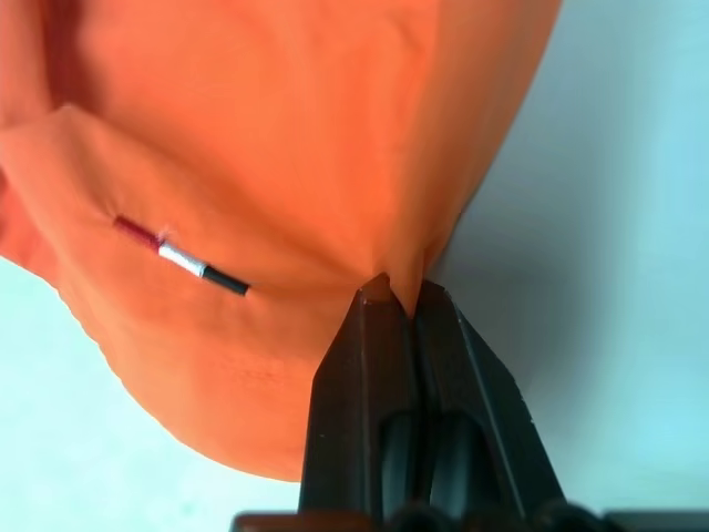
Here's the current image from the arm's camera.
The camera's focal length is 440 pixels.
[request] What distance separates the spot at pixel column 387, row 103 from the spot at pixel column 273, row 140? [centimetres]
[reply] 2.8 centimetres.
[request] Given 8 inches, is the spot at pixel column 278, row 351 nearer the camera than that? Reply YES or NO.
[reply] YES.
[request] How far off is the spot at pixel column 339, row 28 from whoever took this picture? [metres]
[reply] 0.097 metres.
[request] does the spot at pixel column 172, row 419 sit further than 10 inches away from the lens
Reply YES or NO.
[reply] NO.
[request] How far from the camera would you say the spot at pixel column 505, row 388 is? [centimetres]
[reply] 6.6 centimetres.
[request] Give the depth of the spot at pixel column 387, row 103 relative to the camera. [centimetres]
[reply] 9.5 centimetres.
